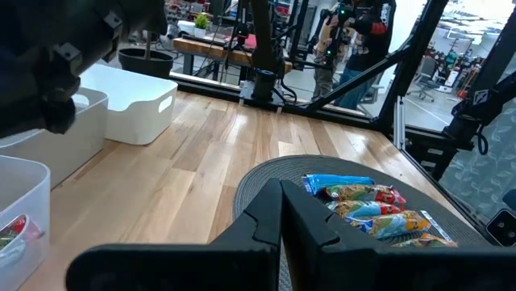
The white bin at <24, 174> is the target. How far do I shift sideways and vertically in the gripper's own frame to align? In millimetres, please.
left: 216, down: 43

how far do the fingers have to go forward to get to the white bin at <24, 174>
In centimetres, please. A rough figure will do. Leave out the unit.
11

